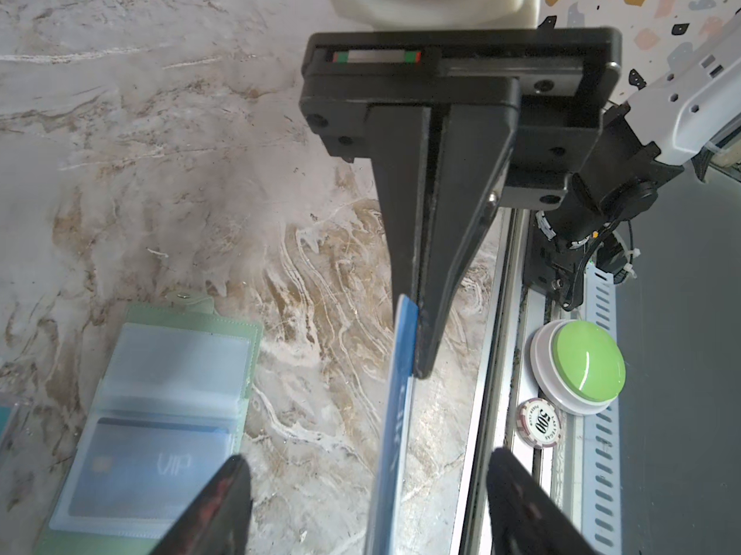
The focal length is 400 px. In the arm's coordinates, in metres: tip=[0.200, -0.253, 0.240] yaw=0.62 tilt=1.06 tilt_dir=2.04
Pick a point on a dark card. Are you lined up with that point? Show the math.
Dark card: at (154, 466)
Going straight down, the gripper lands at: (281, 513)
Gap right in the picture: about -0.087 m
Gap up in the picture: about 0.024 m
Picture right, in the arm's axes = (cos(yaw), sin(yaw)) = (cos(0.62), sin(0.62)) = (0.814, 0.581)
Picture up, in the arm's axes = (-sin(yaw), cos(yaw)) = (-0.581, 0.814)
Move = gap right * picture right + gap up * picture up = -0.087 * (0.814, 0.581) + 0.024 * (-0.581, 0.814) = (-0.085, -0.031) m
New position = tip + move = (0.200, -0.253) + (-0.085, -0.031) = (0.115, -0.284) m
Length of the move = sqrt((-0.085)^2 + (-0.031)^2) = 0.090 m
Lined up (within 0.02 m)? 0.090 >= 0.02, so no
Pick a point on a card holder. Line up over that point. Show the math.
Card holder: at (239, 334)
Going straight down, the gripper lands at: (281, 513)
Gap right in the picture: about -0.047 m
Gap up in the picture: about 0.116 m
Picture right, in the arm's axes = (cos(yaw), sin(yaw)) = (cos(0.62), sin(0.62)) = (0.814, 0.581)
Picture up, in the arm's axes = (-sin(yaw), cos(yaw)) = (-0.581, 0.814)
Move = gap right * picture right + gap up * picture up = -0.047 * (0.814, 0.581) + 0.116 * (-0.581, 0.814) = (-0.106, 0.067) m
New position = tip + move = (0.200, -0.253) + (-0.106, 0.067) = (0.094, -0.186) m
Length of the move = sqrt((-0.106)^2 + 0.067^2) = 0.125 m
Already lined up (within 0.02 m)? 0.125 >= 0.02, so no
